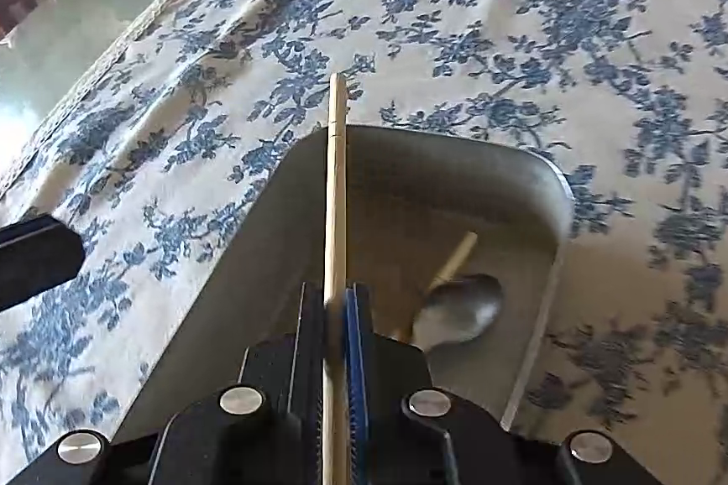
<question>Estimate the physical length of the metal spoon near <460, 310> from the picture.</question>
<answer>~4.0cm</answer>
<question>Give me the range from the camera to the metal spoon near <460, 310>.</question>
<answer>~20.9cm</answer>
